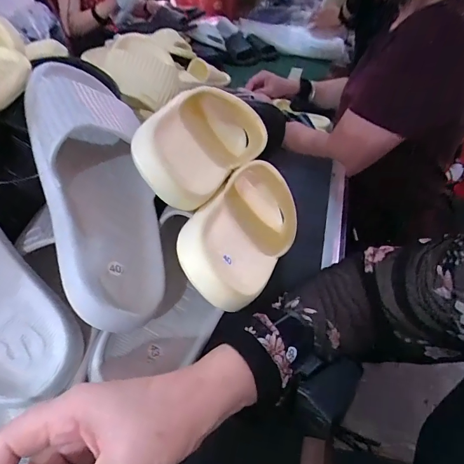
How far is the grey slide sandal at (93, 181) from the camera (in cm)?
32.4
